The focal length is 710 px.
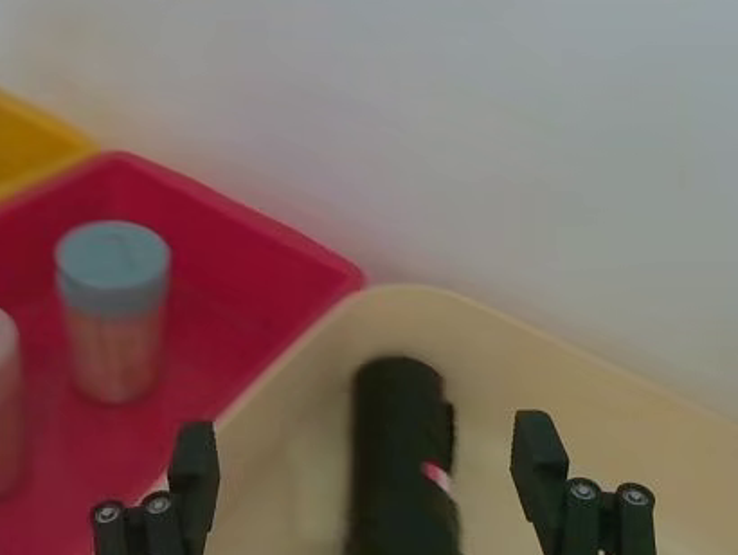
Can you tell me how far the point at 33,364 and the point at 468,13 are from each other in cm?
27.5

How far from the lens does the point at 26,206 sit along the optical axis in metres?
0.365

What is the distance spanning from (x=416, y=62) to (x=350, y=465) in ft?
0.658

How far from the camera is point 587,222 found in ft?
1.147

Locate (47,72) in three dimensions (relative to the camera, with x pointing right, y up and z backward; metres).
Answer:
(-0.224, 0.142, -0.480)

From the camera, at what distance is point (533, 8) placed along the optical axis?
316 mm

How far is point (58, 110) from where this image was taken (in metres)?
0.492

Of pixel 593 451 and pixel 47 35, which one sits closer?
pixel 593 451

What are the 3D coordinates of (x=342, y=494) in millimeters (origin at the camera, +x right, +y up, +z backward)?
(-13, -103, -336)

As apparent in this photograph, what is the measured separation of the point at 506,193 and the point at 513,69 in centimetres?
6.3

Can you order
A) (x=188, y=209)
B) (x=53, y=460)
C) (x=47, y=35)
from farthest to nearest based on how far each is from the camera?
(x=47, y=35) → (x=188, y=209) → (x=53, y=460)

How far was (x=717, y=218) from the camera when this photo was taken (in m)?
0.318

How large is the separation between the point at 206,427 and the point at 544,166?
237mm

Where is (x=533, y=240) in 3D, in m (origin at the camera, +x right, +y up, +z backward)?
(0.084, 0.019, -0.369)

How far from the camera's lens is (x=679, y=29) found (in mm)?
292

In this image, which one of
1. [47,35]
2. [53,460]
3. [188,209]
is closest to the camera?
[53,460]

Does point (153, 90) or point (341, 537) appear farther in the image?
point (153, 90)

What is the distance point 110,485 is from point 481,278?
21.7 cm

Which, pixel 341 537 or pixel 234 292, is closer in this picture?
pixel 341 537

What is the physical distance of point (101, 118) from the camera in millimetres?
475

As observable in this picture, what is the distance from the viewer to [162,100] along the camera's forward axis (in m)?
0.445

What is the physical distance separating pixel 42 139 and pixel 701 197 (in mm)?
363

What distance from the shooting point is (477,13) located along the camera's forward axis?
33.0 cm
